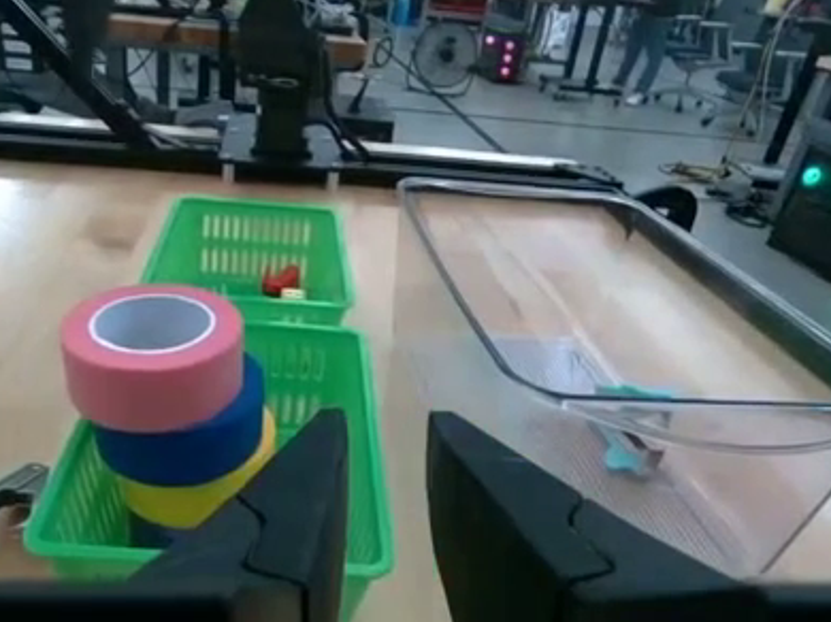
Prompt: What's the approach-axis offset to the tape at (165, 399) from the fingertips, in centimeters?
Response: Estimated 9.8 centimeters.

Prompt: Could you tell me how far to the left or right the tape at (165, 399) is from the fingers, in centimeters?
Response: About 6.2 centimeters to the left, I think.

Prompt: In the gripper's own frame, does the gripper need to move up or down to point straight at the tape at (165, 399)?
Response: In the gripper's own frame, the vertical direction toward the tape at (165, 399) is down.

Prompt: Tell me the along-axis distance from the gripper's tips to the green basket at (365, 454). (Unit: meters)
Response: Approx. 0.131 meters.

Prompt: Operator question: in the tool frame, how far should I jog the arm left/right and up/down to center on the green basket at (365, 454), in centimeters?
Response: Move the gripper 0.3 centimeters to the right and 8.2 centimeters down.

